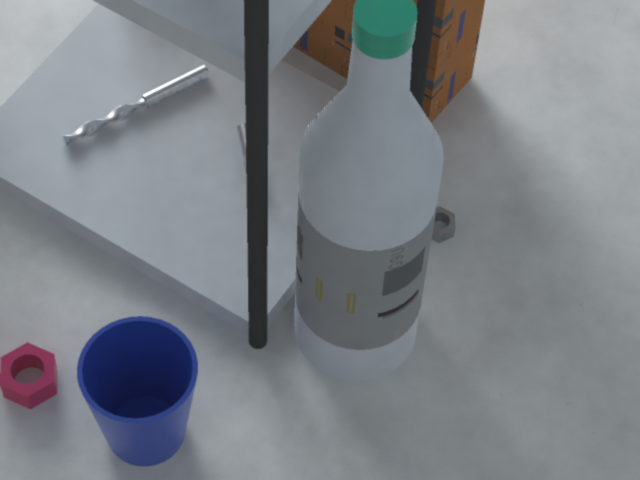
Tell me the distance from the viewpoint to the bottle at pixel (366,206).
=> 85.6 cm
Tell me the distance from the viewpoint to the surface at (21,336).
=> 102.5 cm
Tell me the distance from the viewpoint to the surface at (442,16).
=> 102.2 cm
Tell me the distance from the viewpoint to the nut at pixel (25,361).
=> 100.6 cm
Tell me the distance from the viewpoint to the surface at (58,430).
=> 99.2 cm
